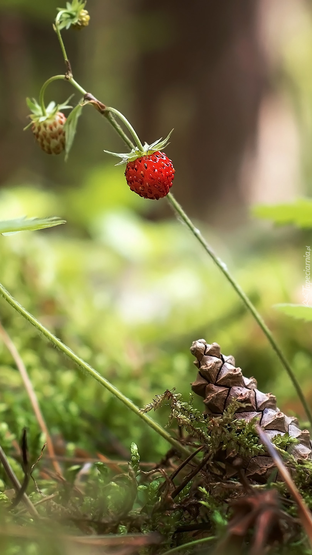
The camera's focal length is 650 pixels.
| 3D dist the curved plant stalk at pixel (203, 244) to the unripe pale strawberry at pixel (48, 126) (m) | 0.05 |
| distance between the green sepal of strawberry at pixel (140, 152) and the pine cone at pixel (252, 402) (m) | 0.06 |
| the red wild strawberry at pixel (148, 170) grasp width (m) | 0.01 |
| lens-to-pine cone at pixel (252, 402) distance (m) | 0.14 |
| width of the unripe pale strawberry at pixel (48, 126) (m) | 0.01 |
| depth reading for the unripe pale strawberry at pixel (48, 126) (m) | 0.15 |
